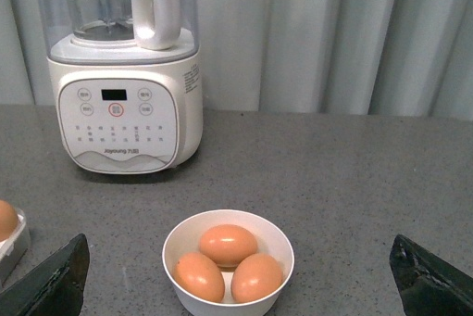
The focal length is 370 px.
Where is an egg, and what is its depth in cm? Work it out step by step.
Location: (196, 272)
Edges: (177, 264), (224, 288)
Span in the image = sqrt((224 - 177)^2 + (288 - 264)^2) = 53 px
Real span: about 4.7 cm
Distance from the camera = focal length * real span / span in the image = 370 * 4.7 / 53 = 32.8 cm
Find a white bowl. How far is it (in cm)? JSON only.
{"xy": [227, 313], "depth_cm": 30.1}
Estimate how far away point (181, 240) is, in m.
0.364
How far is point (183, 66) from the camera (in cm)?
45.1
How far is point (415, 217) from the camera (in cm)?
44.8
